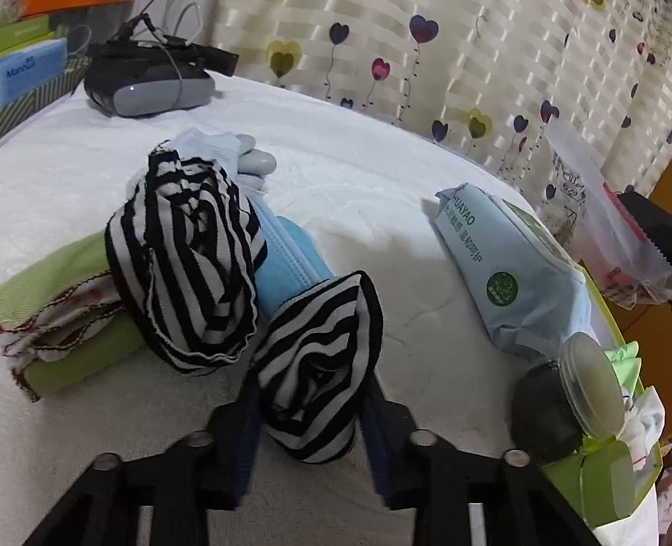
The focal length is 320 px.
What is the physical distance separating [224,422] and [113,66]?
12.78 inches

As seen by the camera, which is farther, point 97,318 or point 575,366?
point 575,366

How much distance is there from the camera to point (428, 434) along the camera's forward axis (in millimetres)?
78

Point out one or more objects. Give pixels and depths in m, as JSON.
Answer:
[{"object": "folded green cloth", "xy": [51, 322], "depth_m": 0.075}, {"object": "black-and-white striped cloth", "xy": [185, 260], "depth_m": 0.095}, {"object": "wipes pack", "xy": [511, 275], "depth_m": 0.196}]

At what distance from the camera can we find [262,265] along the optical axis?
5.17 inches

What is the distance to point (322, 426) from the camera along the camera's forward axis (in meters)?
0.10

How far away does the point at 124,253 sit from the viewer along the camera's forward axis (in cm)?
8.9

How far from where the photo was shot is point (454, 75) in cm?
52.7

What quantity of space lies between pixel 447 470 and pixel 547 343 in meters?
0.15

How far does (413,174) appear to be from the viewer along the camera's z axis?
1.156 feet

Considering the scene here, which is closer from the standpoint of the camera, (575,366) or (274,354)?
(274,354)

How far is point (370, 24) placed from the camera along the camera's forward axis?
467 millimetres

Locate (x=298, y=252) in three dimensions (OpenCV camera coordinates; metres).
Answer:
(-0.016, -0.009, 0.138)

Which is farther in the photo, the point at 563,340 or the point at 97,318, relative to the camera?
the point at 563,340

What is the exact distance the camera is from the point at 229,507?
58 mm

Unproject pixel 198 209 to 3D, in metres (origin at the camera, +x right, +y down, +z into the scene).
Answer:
(-0.049, -0.024, 0.106)

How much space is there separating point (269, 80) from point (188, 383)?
55.7cm
